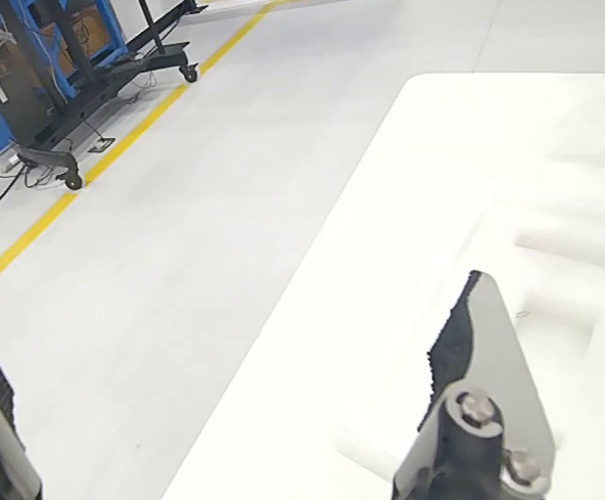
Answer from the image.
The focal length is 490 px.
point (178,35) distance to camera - 329 centimetres
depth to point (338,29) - 266 centimetres
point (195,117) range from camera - 226 centimetres
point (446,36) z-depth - 229 centimetres
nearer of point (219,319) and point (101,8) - point (219,319)
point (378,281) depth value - 49 centimetres
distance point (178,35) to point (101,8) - 58 centimetres
